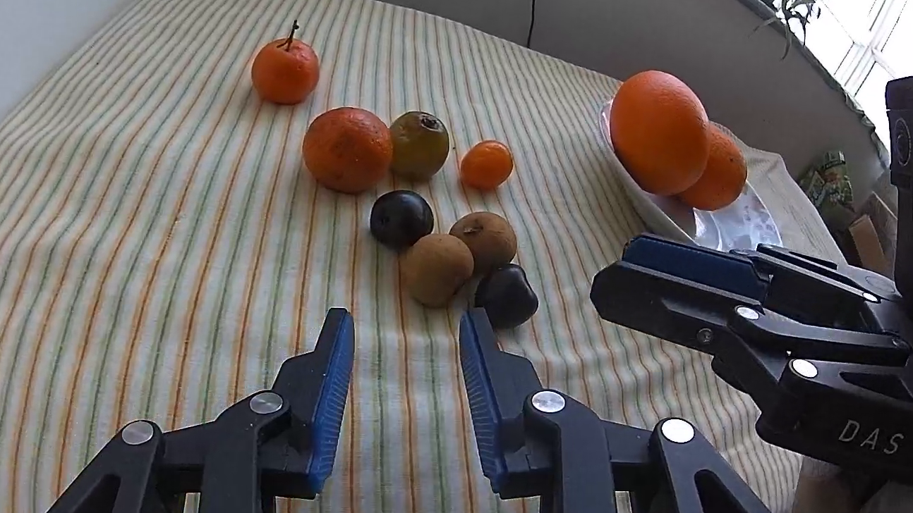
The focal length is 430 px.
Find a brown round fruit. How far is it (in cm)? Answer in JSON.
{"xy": [421, 143], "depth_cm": 20.3}
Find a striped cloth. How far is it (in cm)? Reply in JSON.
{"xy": [135, 251], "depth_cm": 13.9}
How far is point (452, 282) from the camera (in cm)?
15.9
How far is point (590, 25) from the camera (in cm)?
50.8
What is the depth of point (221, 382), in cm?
11.9
